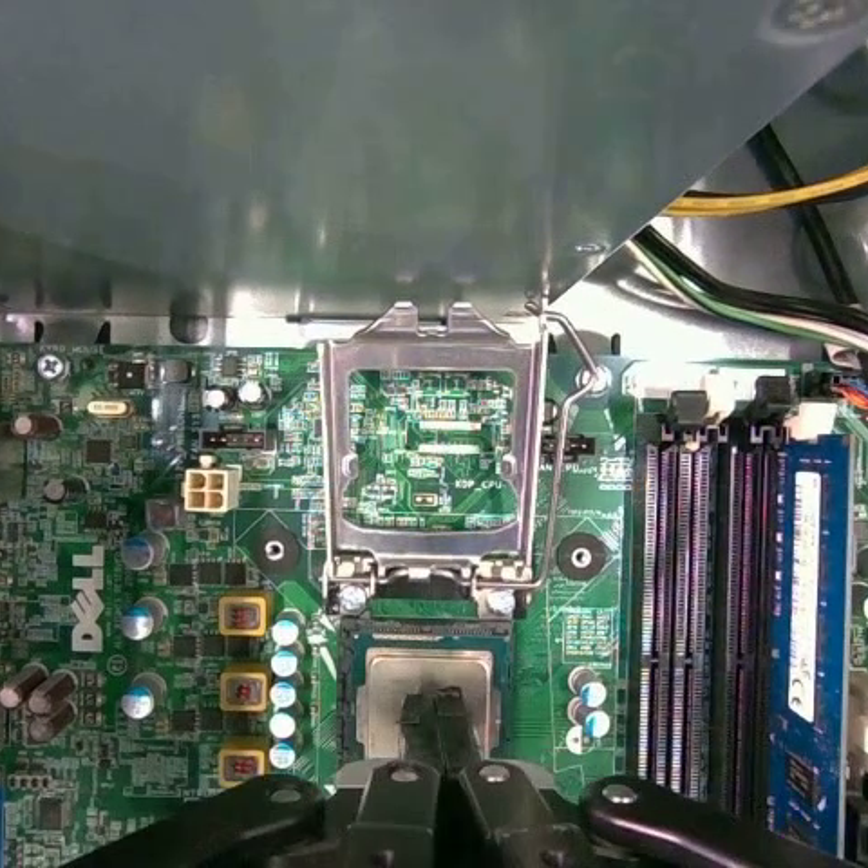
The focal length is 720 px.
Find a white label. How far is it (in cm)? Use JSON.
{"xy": [805, 510], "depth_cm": 15.6}
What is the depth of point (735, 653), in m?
0.170
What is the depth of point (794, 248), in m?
0.184
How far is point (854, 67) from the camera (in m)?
0.185
